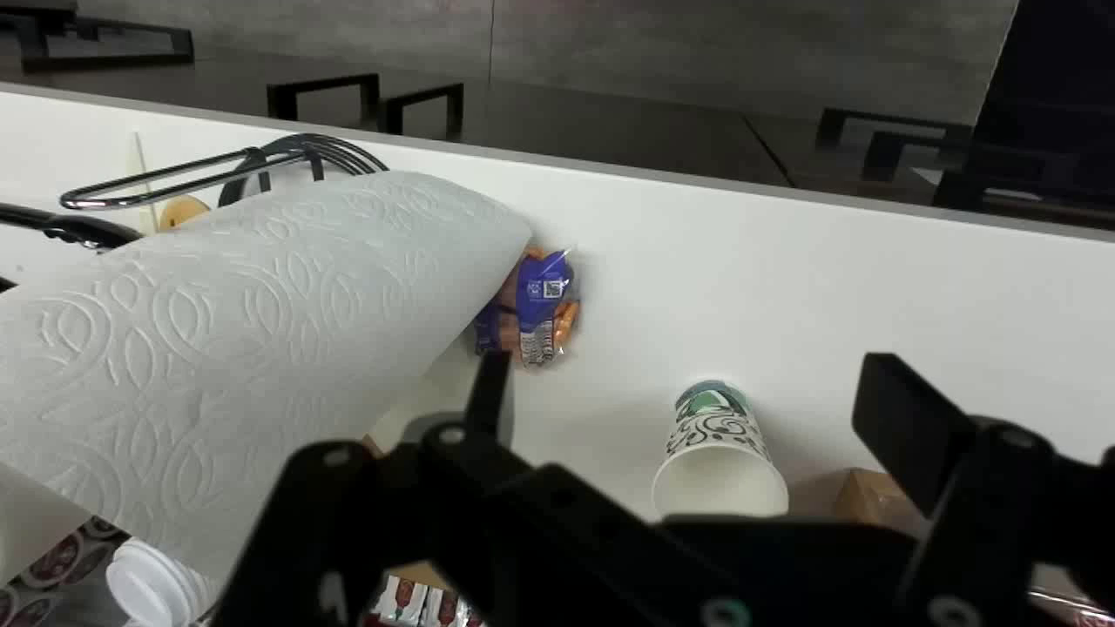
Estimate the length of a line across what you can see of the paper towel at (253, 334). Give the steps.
Actual span: about 14.8 cm
Edges: (149, 237), (361, 436)
Span in pixels = sqrt((361 - 149)^2 + (436 - 237)^2) = 291 px
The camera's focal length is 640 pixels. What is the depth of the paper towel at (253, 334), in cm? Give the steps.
Distance from the camera = focal length * actual span / span in pixels = 640 * 14.8 / 291 = 32.5 cm
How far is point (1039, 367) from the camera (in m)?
0.47
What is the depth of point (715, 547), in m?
0.09
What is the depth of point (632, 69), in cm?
138.5
